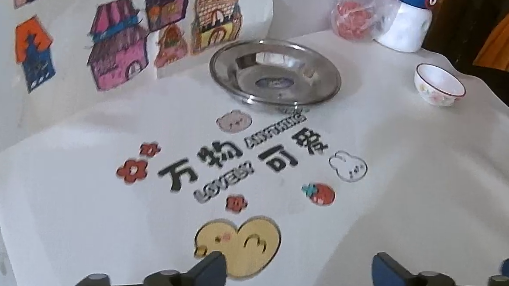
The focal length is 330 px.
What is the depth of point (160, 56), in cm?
36.2
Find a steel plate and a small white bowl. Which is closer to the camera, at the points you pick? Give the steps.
Steel plate: at (276, 72), depth ≈ 41.9 cm
Small white bowl: at (439, 84), depth ≈ 47.7 cm
Compare the depths: 41.9 < 47.7
Answer: steel plate
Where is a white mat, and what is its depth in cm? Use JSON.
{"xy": [426, 185], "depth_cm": 34.8}
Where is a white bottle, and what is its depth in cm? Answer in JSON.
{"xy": [409, 19], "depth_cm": 51.5}
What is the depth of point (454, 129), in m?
0.432
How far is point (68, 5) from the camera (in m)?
0.229
